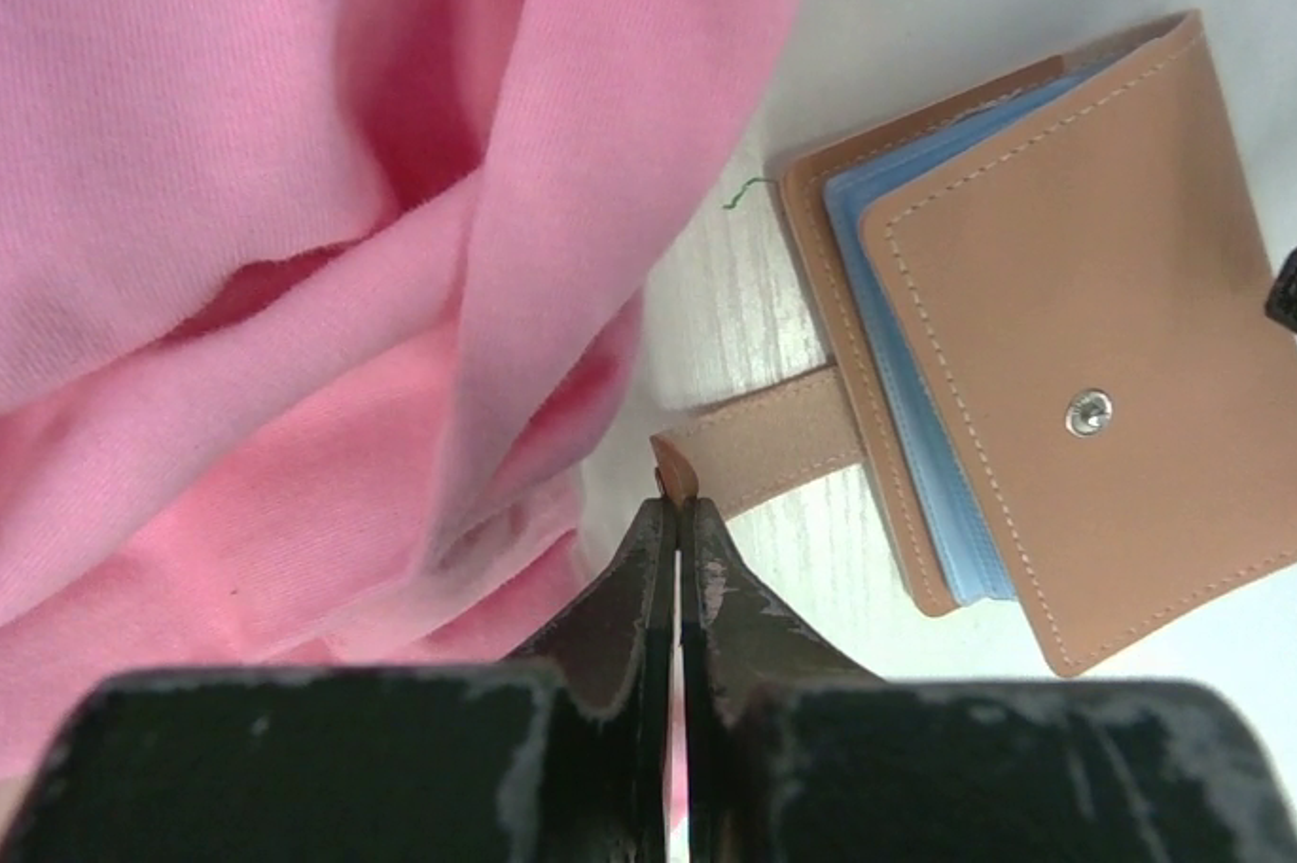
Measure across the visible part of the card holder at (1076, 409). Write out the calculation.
True span ≈ 10.8 cm
Opposite edges: (917, 112), (1103, 656)
Apparent span = √((1103 − 917)² + (656 − 112)²) = 575 px
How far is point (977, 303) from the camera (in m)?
0.131
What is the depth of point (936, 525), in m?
0.168
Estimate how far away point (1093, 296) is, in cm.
13.4
